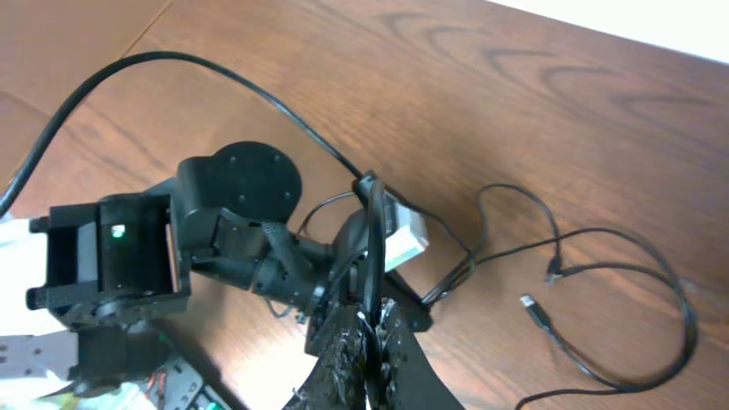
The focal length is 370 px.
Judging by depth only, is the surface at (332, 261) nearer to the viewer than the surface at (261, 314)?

yes

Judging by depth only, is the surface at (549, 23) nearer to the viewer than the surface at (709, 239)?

no

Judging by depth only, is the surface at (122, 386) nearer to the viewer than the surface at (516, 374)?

no

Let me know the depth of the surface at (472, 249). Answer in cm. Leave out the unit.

49.2

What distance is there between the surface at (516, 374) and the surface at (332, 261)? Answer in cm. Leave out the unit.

28.9

